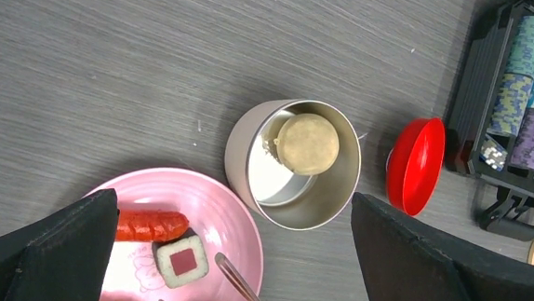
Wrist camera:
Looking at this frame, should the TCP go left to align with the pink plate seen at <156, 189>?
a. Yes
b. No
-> a
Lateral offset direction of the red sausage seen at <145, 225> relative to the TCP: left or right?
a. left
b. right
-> a
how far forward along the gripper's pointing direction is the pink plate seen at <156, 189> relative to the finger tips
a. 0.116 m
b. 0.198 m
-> a
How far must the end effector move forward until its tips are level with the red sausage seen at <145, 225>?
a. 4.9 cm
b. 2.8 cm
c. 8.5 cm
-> c
